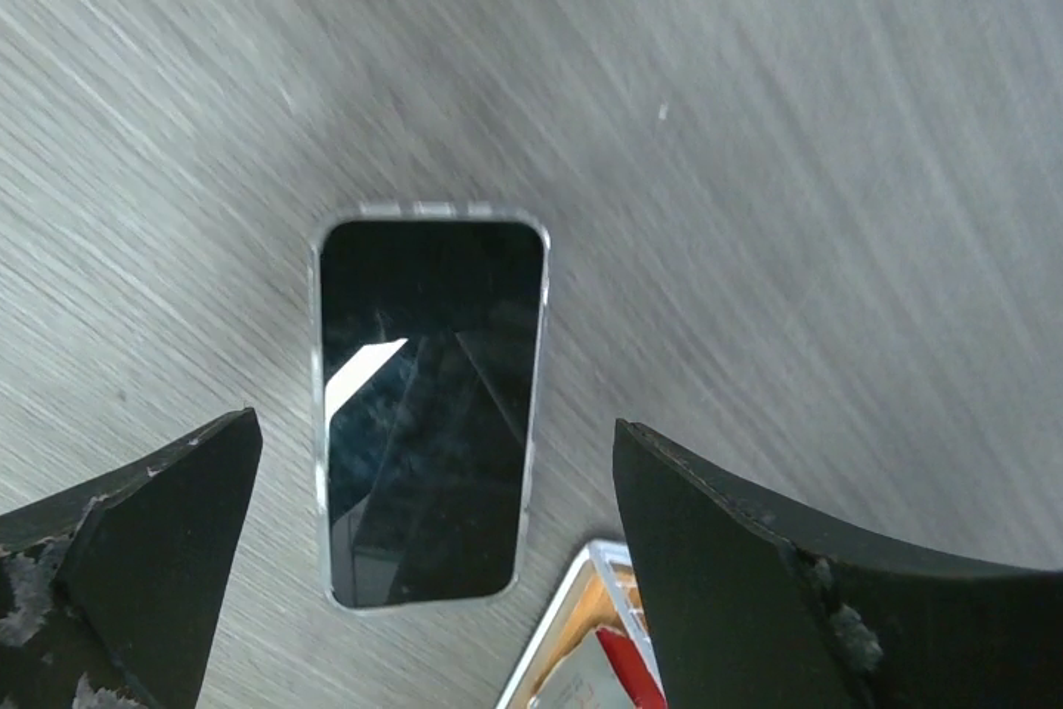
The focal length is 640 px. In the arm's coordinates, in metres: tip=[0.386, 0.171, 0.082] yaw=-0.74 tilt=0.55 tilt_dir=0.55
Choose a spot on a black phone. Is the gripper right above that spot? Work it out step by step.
Black phone: at (430, 276)
Where the gripper would land: (404, 346)
Gap right in the picture ≈ 0.008 m
Gap up in the picture ≈ 0.022 m
Picture right, in the arm's axes = (cos(yaw), sin(yaw)) = (cos(-0.74), sin(-0.74)) = (0.738, -0.674)
Picture up, in the arm's axes = (-sin(yaw), cos(yaw)) = (0.674, 0.738)
Move = gap right × picture right + gap up × picture up = 0.008 × (0.738, -0.674) + 0.022 × (0.674, 0.738) = (0.021, 0.011) m
New position = tip + move = (0.386, 0.171) + (0.021, 0.011) = (0.407, 0.182) m
Length of the move = √(0.021² + 0.011²) = 0.024 m
Lined up (within 0.02 m)? 0.024 ≥ 0.02, so no
